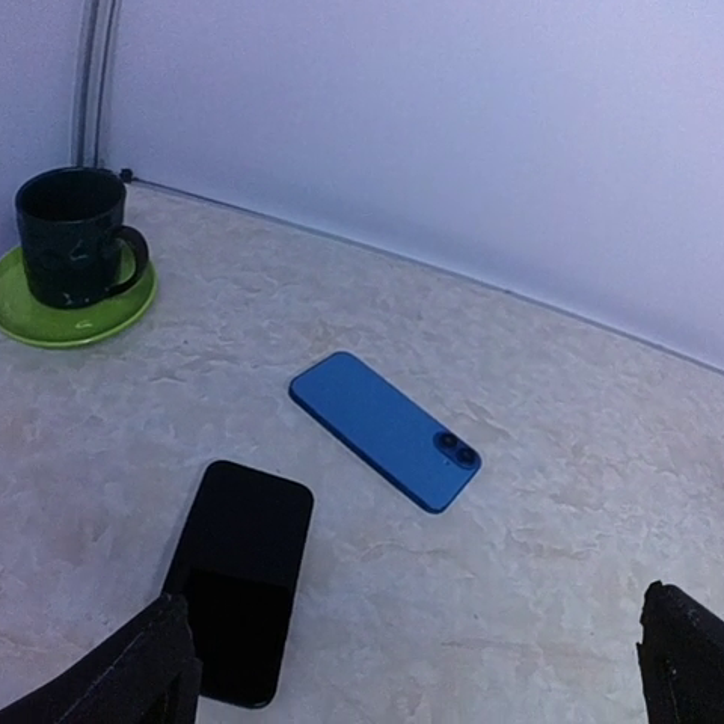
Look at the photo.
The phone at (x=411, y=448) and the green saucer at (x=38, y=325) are 30.2 centimeters apart.
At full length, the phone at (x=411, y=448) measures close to 14.5 centimeters.
